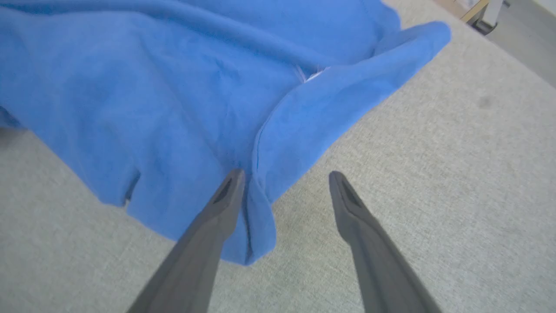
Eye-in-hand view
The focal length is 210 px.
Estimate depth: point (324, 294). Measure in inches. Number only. 5.6
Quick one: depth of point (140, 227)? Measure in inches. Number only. 5.4
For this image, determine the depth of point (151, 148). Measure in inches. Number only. 5.0
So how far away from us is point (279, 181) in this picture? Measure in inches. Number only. 5.8
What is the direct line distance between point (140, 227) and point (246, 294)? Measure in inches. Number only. 3.2
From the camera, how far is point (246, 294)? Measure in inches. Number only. 5.4
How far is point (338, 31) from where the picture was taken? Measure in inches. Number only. 6.8
